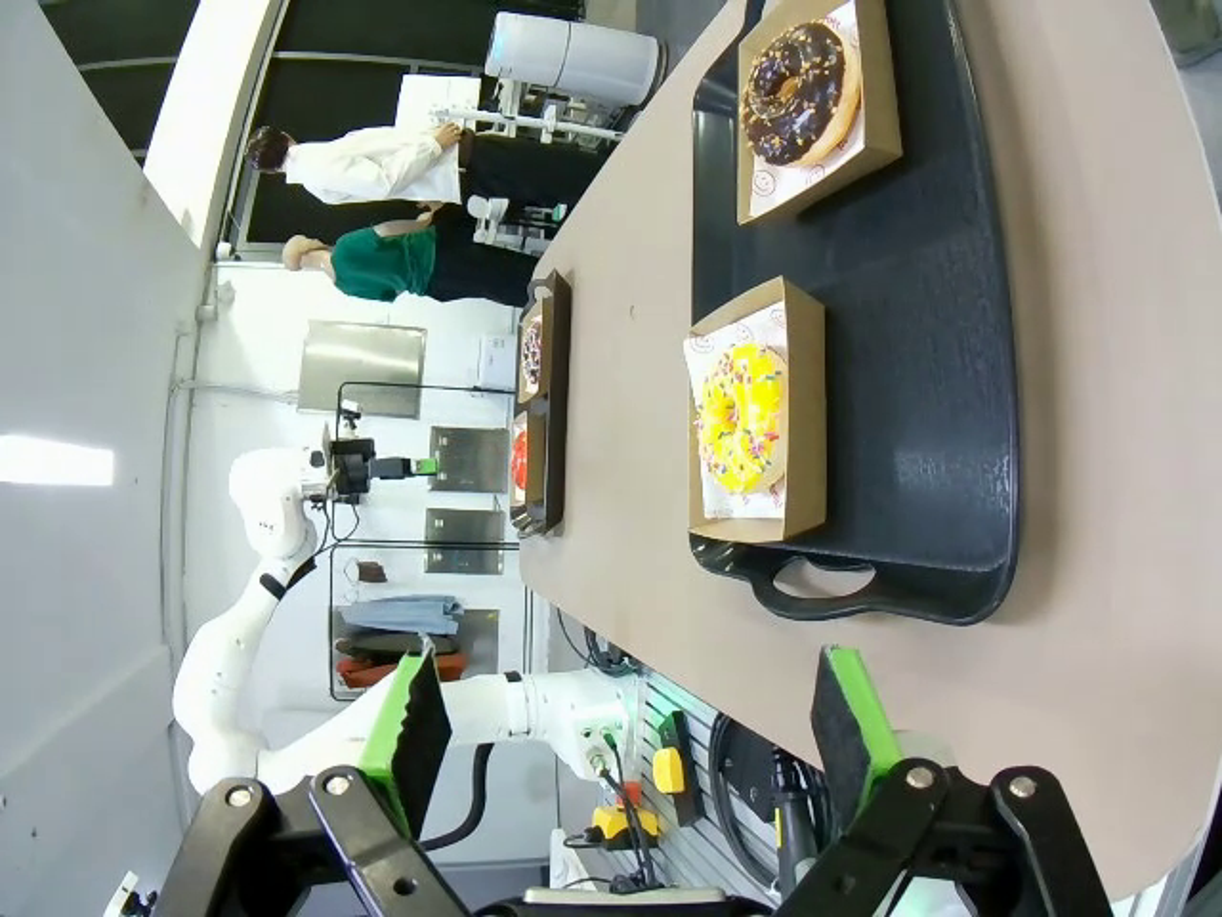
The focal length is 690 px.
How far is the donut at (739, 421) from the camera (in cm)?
40.8
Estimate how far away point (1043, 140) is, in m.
0.228
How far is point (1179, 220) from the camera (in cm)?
17.3
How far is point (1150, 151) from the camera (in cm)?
17.9
